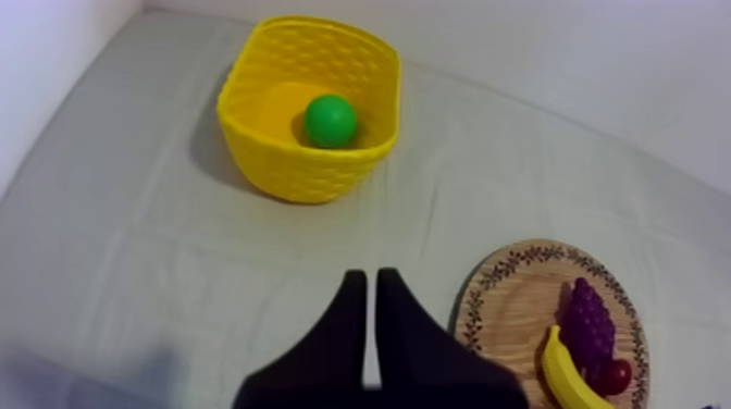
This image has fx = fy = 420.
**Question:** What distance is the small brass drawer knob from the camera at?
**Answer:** Not in view.

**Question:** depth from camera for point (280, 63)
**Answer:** Approx. 545 millimeters.

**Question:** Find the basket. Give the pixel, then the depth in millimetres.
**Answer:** (306, 178), 453 millimeters

